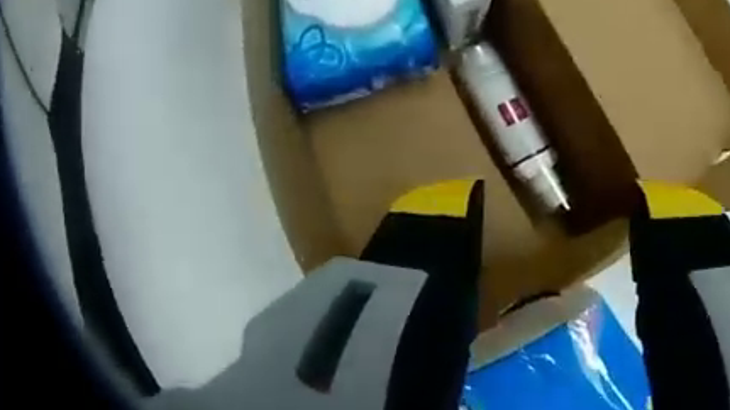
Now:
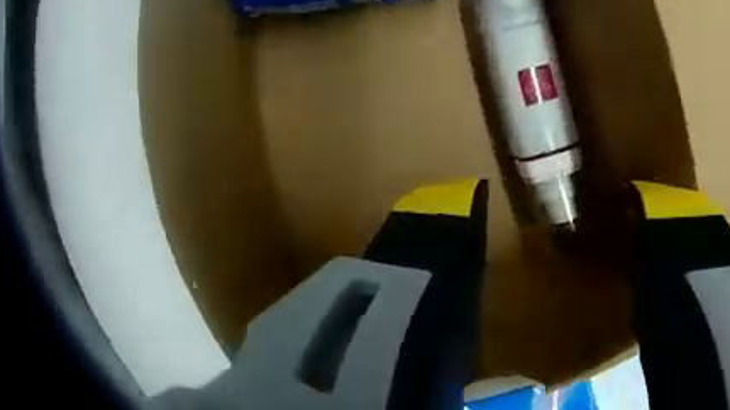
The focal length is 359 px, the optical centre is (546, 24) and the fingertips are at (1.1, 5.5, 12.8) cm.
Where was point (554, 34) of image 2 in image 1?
[515, 77]
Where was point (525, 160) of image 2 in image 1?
[517, 164]
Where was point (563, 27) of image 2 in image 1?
[519, 71]
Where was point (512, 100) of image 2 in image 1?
[498, 126]
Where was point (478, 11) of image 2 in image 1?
[461, 74]
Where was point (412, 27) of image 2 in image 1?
[419, 96]
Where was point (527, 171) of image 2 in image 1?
[520, 172]
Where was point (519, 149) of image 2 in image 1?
[510, 158]
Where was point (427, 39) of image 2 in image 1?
[431, 101]
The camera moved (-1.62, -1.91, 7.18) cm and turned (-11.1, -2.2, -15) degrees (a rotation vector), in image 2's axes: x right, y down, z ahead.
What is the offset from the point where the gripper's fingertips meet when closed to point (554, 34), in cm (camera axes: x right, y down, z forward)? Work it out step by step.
Match in image 1: (515, 77)
Lens distortion: small
Without the rotation = (515, 77) rotated by (11.1, 2.2, 15) degrees = (525, 0)
Shift in y = 0 - 34 = -34 px
Pixels from centre = 0 - 24 = -24 px
Depth = (focal length * move down - pixels from centre * move ahead) / shift = (359 * (-1.91) - (-24) * 7.18) / (-34) = (-685.69 - (-172.32)) / (-34) = -513.37 / (-34) = 15.1 cm
Right of the camera = (x - centre x) * depth / focal length = (554 - 546) * 15.1 / 359 = 0.3 cm
Down from the camera = (y - centre y) * depth / focal length = (34 - 24) * 15.1 / 359 = 0.4 cm
From the fingertips = (right, down, depth) - fingertips = (0.3, 0.4, 15.1) - (1.1, 5.5, 12.8) = (-0.8, -5.1, 2.3) cm
Between the fingers? no
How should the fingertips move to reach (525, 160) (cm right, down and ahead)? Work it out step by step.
Match in image 1: (517, 164)
Lens distortion: small
Without the rotation = (517, 164) rotated by (11.1, 2.2, 15) degrees = (507, 79)
Shift in y = 79 - 160 = -81 px
Pixels from centre = 79 - 24 = 55 px
Depth = (focal length * move down - pixels from centre * move ahead) / shift = (359 * (-1.91) - 55 * 7.18) / (-81) = (-685.69 - 394.9) / (-81) = -1080.59 / (-81) = 13.3 cm
Right of the camera ≈ -0.8 cm
Down from the camera ≈ 5.3 cm
From the fingertips = (right, down, depth) - fingertips = (-0.8, 5.3, 13.3) - (1.1, 5.5, 12.8) = (-1.9, -0.2, 0.5) cm
Between the fingers? maybe
